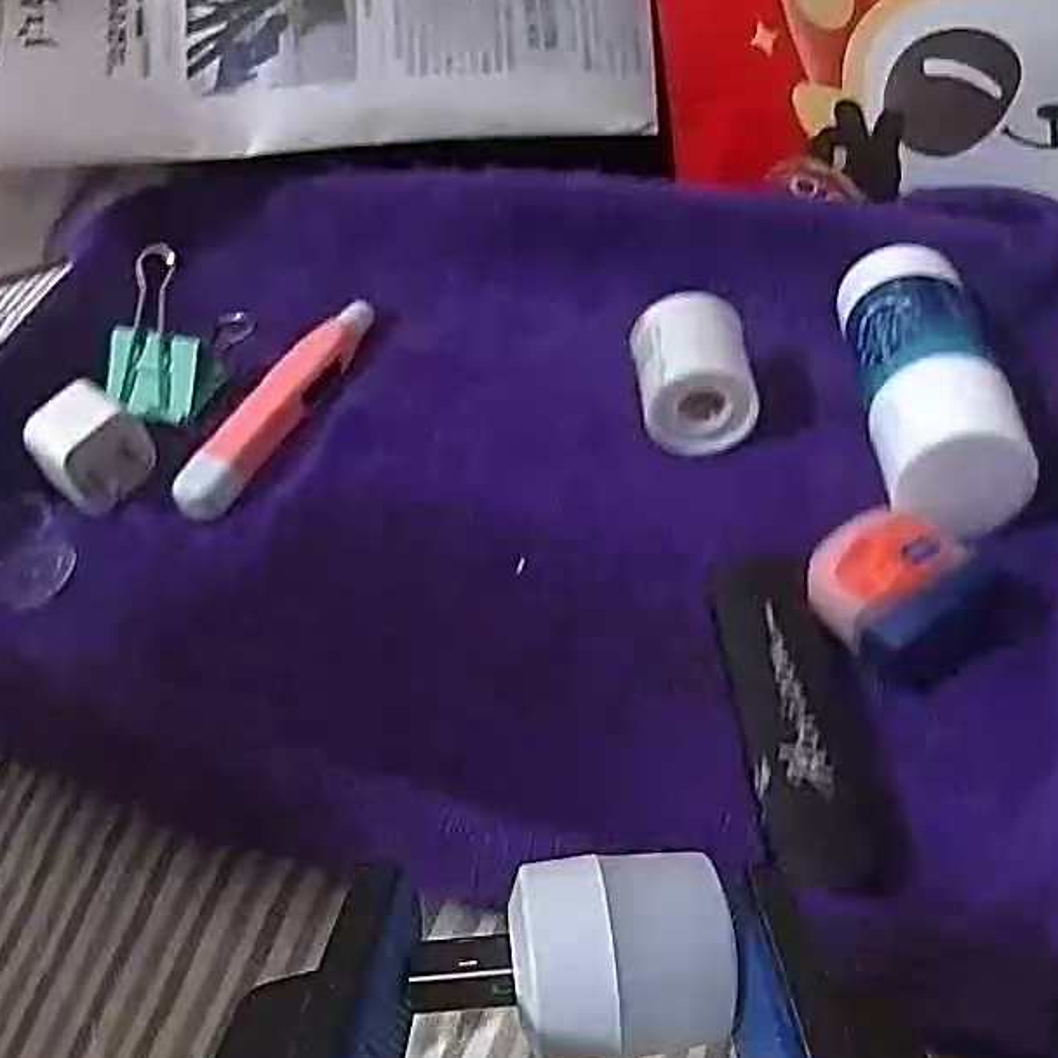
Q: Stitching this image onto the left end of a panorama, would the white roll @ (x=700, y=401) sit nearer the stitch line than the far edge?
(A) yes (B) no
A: A
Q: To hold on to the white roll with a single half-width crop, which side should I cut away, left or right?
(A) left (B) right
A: A
